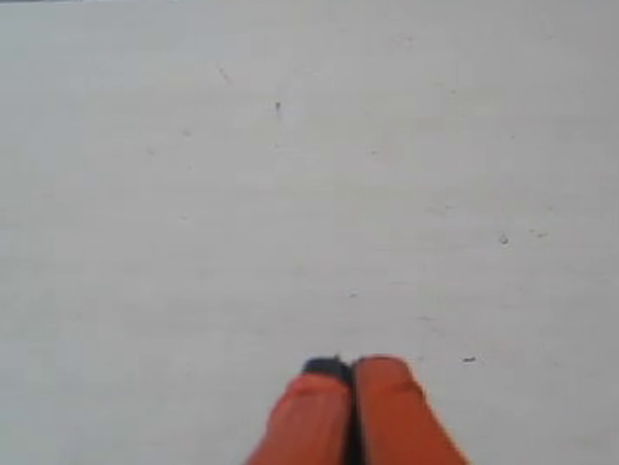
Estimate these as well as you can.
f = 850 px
The point at (407, 159) or the point at (86, 427): which one is nearer the camera? The closer one is the point at (86, 427).
What's the distance from my viewpoint to the point at (183, 310)? 15.4 in.
Please report how much more distance separates the camera from the point at (341, 70) than from the point at (611, 192). Just about 5.1 in.
